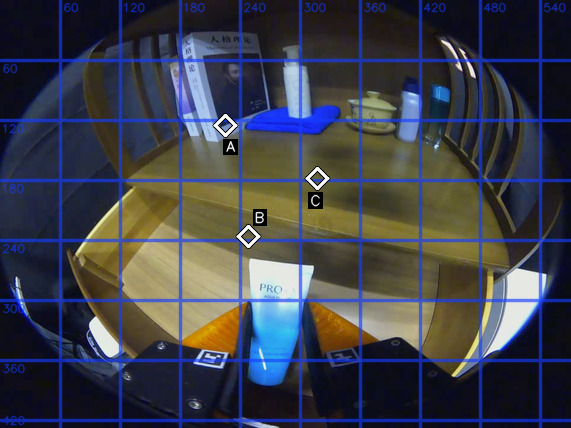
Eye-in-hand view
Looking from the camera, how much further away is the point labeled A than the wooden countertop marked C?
about 10.2 cm

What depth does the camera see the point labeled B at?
about 30.0 cm

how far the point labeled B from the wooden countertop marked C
about 15.9 cm

